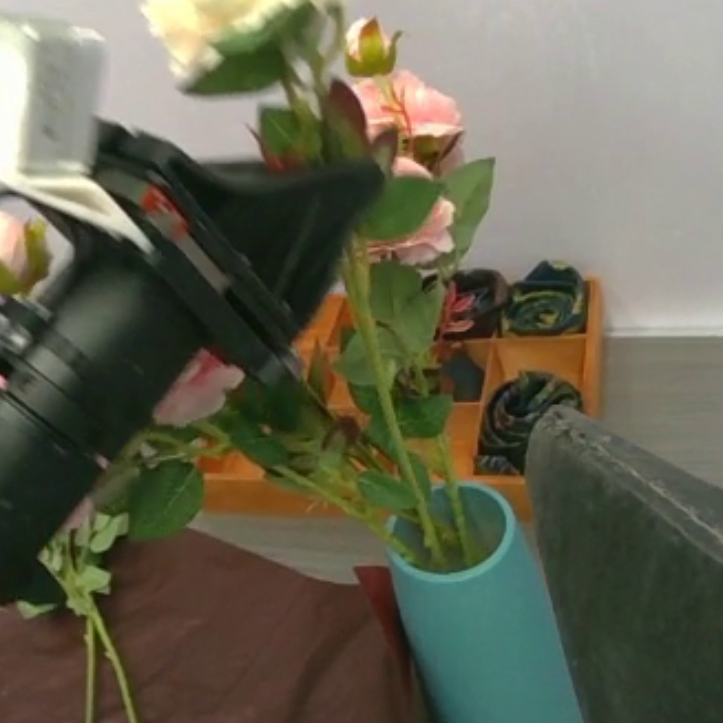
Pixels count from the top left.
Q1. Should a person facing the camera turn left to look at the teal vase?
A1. yes

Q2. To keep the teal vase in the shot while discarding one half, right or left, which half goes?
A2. left

